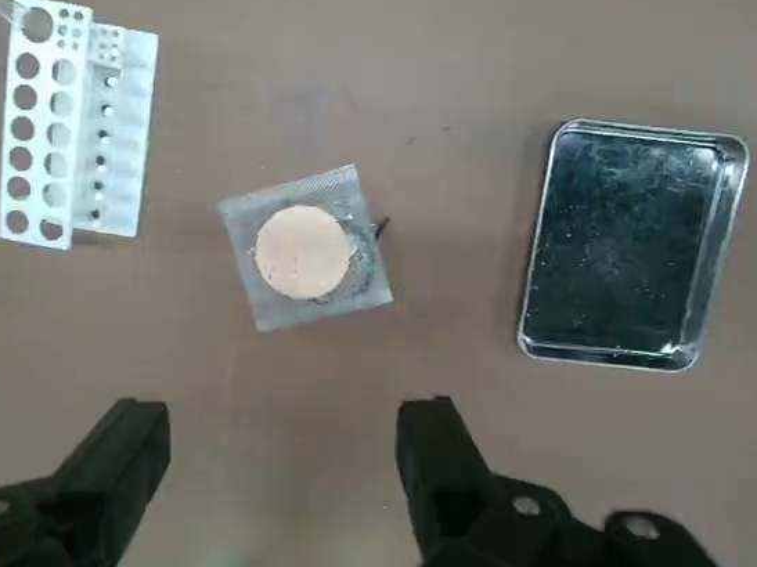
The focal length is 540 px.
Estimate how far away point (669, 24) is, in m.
0.543
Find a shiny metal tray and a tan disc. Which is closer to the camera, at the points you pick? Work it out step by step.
Shiny metal tray: at (641, 199), depth ≈ 57.7 cm
Tan disc: at (303, 248), depth ≈ 46.8 cm
Comparison: 46.8 < 57.7
Closer to the camera: tan disc
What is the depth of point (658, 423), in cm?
62.5
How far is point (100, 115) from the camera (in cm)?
57.3
